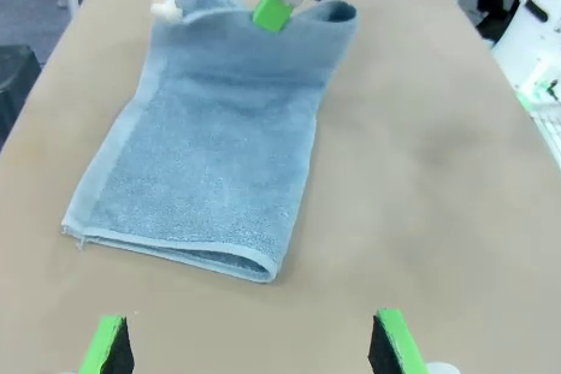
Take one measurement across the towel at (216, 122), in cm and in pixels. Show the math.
Actual span ≈ 18.1 cm
Endpoints: (134, 97), (311, 152)
Span in the image = √((311 - 134)² + (152 - 97)²) = 185 px
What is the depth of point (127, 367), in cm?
12.4
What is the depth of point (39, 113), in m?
0.394
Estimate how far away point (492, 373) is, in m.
0.280
